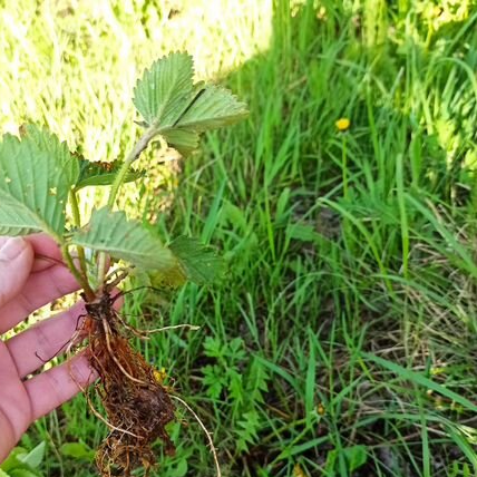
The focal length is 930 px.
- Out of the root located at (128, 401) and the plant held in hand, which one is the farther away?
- the root
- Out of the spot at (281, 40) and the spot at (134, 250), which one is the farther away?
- the spot at (281, 40)
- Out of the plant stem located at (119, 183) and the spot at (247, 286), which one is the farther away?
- the spot at (247, 286)
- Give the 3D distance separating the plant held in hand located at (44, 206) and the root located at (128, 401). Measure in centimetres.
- about 10.6 centimetres
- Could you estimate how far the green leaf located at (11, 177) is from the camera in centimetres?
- about 36.9 centimetres
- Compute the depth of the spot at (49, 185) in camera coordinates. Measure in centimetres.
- about 36.8 centimetres
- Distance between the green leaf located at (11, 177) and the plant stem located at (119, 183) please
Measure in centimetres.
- about 4.8 centimetres
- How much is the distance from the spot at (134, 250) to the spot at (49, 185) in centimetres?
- about 4.7 centimetres
